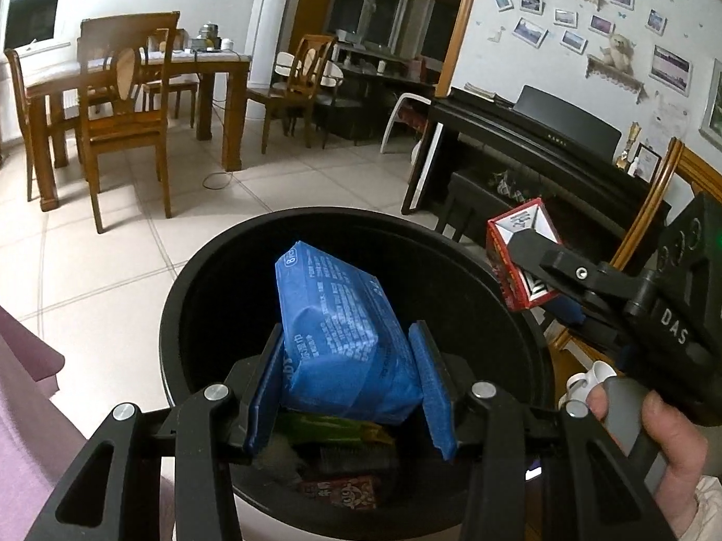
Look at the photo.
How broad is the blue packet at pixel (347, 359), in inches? 1.6
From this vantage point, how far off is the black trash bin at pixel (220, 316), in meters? 0.220
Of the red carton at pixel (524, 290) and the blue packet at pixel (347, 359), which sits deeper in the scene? red carton
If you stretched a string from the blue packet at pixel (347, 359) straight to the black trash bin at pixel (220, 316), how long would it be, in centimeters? 15.6
